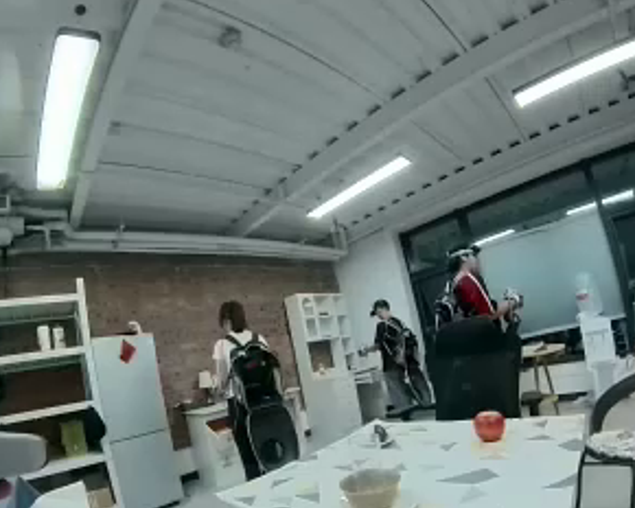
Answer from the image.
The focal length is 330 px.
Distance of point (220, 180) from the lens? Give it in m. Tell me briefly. The z-distance from the camera to point (220, 180) is 3.315 meters.
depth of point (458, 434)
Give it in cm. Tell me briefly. Relative to the camera, point (458, 434) sits at a depth of 82.5 centimeters.
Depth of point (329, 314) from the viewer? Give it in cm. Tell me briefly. From the viewpoint of this photo, point (329, 314) is 465.9 centimeters away.
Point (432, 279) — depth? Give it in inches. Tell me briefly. Relative to the camera, point (432, 279) sits at a depth of 184.9 inches.
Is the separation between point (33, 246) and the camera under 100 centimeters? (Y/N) N
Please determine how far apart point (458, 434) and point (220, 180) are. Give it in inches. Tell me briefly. The straight-line distance between point (458, 434) and point (220, 180) is 122.2 inches.
